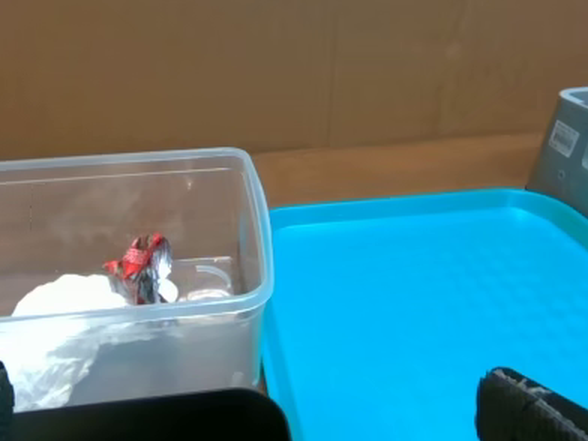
From the jaws, how far left or right is the teal tray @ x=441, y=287? Answer in cm.

14.9 to the right

How much approach distance remains between the fingertips and the teal tray? Answer in cm. Leave out the unit.

24.2

